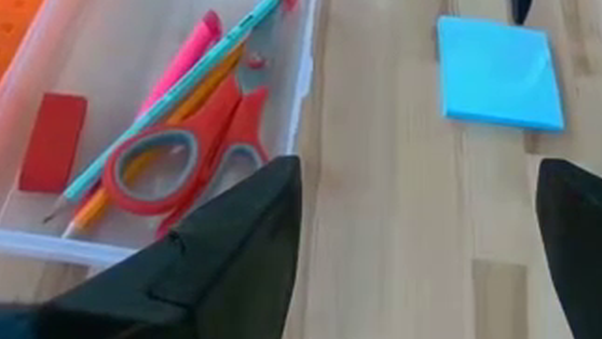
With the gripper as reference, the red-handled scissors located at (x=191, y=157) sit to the left.
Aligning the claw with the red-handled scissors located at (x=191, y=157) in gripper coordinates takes 98 millimetres left and 74 millimetres down.
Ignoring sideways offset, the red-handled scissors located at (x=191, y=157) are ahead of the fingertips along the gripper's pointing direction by 159 millimetres.
